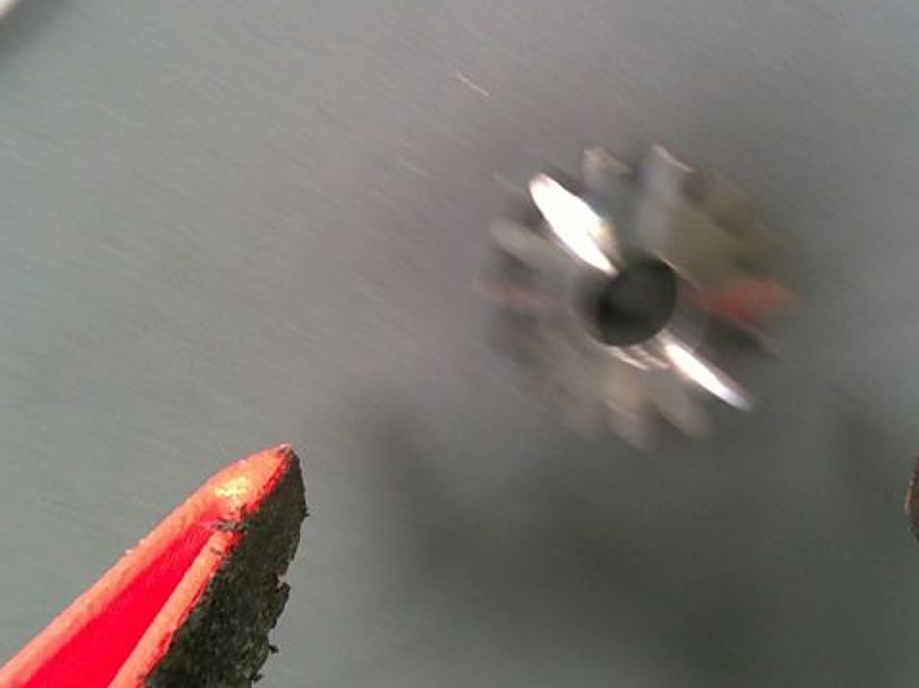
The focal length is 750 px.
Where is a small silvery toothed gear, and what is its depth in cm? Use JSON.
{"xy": [668, 239], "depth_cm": 11.4}
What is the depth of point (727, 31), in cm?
11.8
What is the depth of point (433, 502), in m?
0.140
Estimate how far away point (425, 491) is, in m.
0.139
